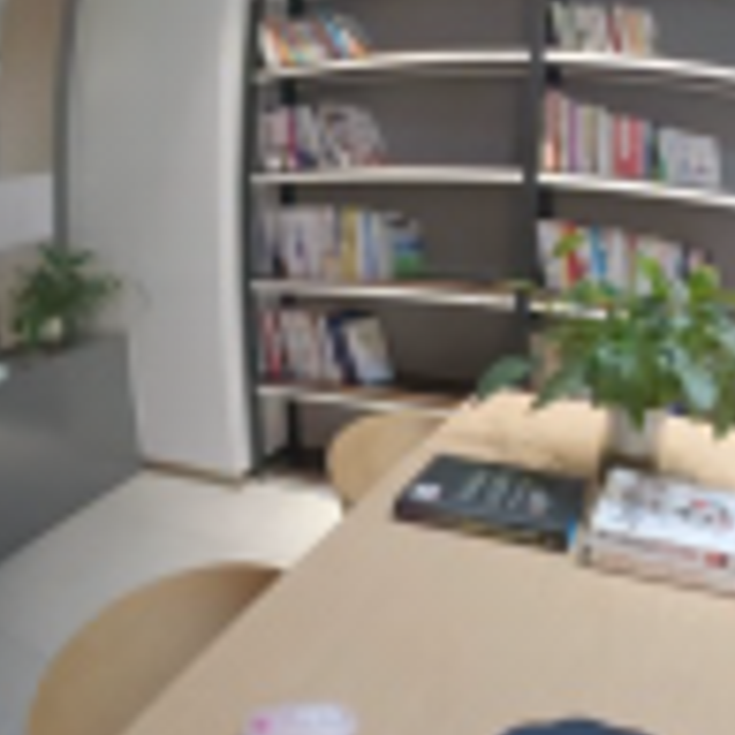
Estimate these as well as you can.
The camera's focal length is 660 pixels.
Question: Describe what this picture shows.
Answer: A light wooden table with books and a leafy green plant on it stands in a room with rounded chairs, dark shelves filled with books, and another plant on a grey cabinet.

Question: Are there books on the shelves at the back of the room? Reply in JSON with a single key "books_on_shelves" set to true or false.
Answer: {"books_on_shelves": true}

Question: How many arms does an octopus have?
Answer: An octopus has eight arms.

Question: Find the distance between the potted plant at [655, 352] and the camera. Round it.
Answer: 87 centimeters

Question: I'd like to know the distance between the surface at [481, 178] and the light wooden table at [435, 640]. Round it.
Answer: 177 centimeters

Question: Compute the norm of the vector from the potted plant at [655, 352] to the surface at [223, 155]. Round it.
Answer: 198 centimeters

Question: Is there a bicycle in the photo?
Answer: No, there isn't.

